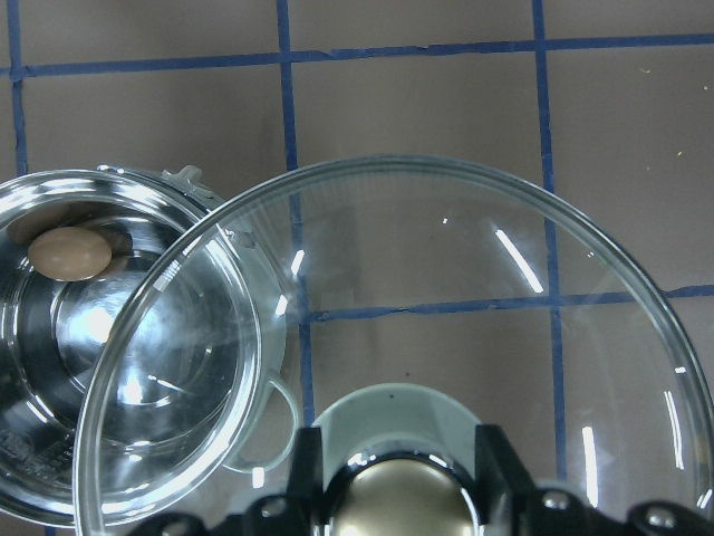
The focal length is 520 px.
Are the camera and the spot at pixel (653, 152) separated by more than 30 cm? Yes.
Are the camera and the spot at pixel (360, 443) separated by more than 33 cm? No.
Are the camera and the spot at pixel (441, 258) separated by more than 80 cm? No.
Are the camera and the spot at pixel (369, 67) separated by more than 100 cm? No.
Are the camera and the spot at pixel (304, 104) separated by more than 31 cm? Yes.
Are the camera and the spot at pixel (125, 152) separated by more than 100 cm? No.
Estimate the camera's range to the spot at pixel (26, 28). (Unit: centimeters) The z-distance from the camera to the spot at pixel (26, 28) is 45.7 cm.
